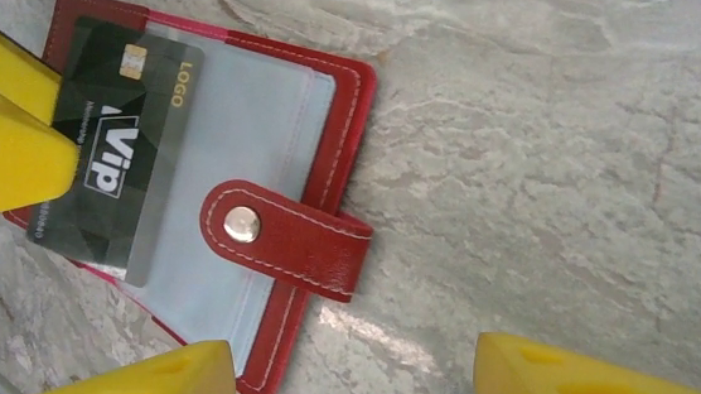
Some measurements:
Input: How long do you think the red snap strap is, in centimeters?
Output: 4.5 centimeters
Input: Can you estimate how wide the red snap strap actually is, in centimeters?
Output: 2.1 centimeters
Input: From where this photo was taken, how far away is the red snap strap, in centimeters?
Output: 12.9 centimeters
